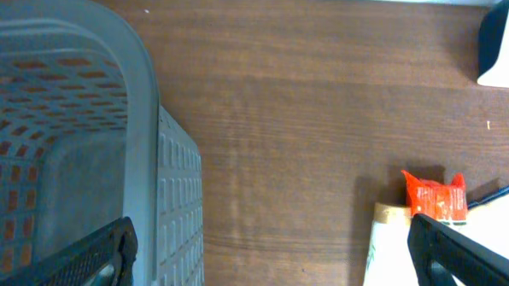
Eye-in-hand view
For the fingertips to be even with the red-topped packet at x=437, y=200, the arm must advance 228 mm.
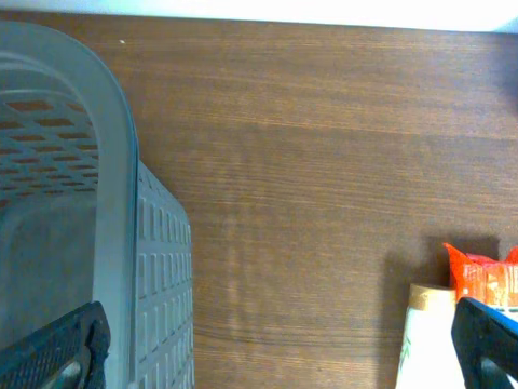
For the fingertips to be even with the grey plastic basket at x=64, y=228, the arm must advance 297 mm.
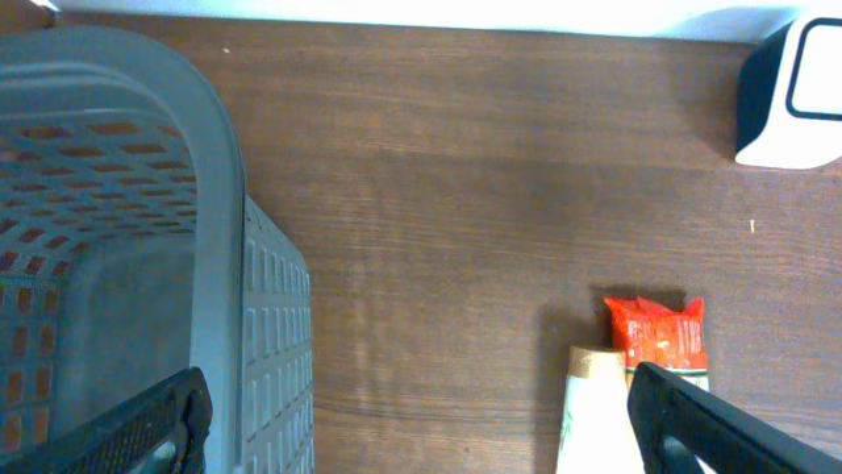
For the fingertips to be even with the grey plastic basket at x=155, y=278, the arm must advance 297 mm.
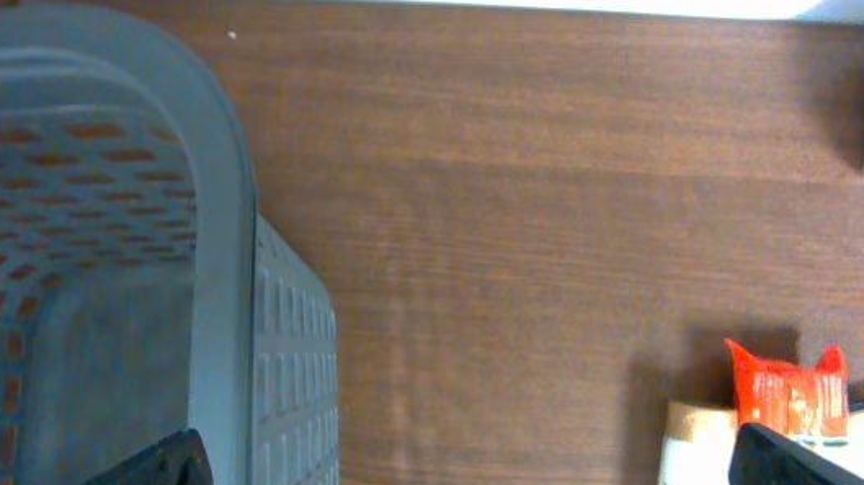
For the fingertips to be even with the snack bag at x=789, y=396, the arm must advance 225 mm.
